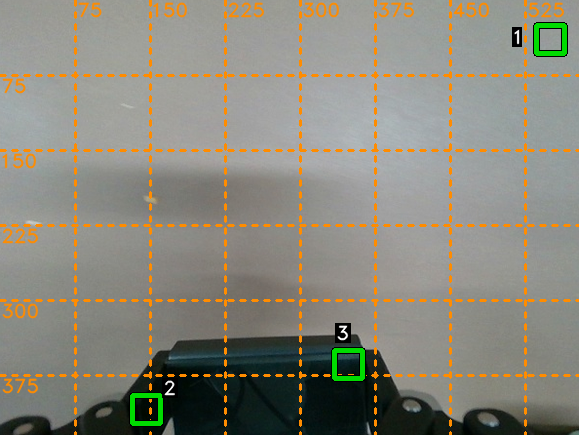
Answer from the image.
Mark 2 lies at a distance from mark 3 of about 2.7 inches.
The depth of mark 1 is 8.9 inches.
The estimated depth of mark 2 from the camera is 4.8 inches.
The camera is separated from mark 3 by 5.2 inches.
